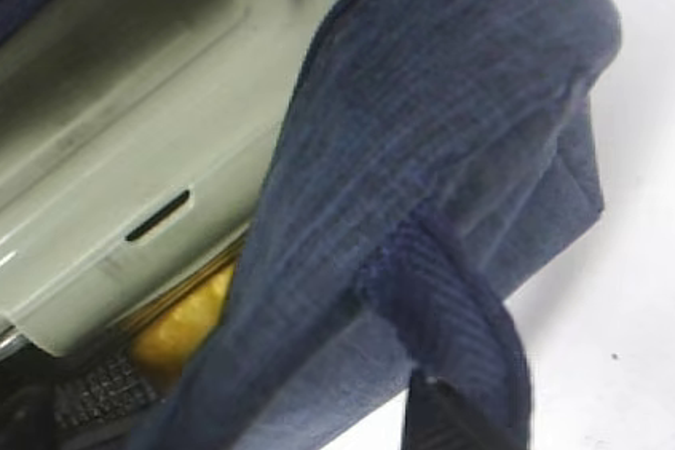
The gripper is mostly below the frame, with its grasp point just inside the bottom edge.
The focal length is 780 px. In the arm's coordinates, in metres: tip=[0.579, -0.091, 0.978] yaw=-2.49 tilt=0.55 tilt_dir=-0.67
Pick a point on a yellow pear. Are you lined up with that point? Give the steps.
Yellow pear: at (185, 316)
Going straight down, the gripper lands at: (292, 384)
Gap right in the picture ~ -0.024 m
Gap up in the picture ~ 0.023 m
Picture right, in the arm's axes = (cos(yaw), sin(yaw)) = (cos(-2.49), sin(-2.49)) = (-0.795, -0.606)
Picture up, in the arm's axes = (-sin(yaw), cos(yaw)) = (0.606, -0.795)
Move = gap right * picture right + gap up * picture up = -0.024 * (-0.795, -0.606) + 0.023 * (0.606, -0.795) = (0.033, -0.004) m
Target = tip + move = (0.579, -0.091) + (0.033, -0.004) = (0.612, -0.095) m
Distance to move = sqrt(0.033**2 + (-0.004)**2) = 0.033 m
Lined up (within 0.02 m)? 0.033 >= 0.02, so no
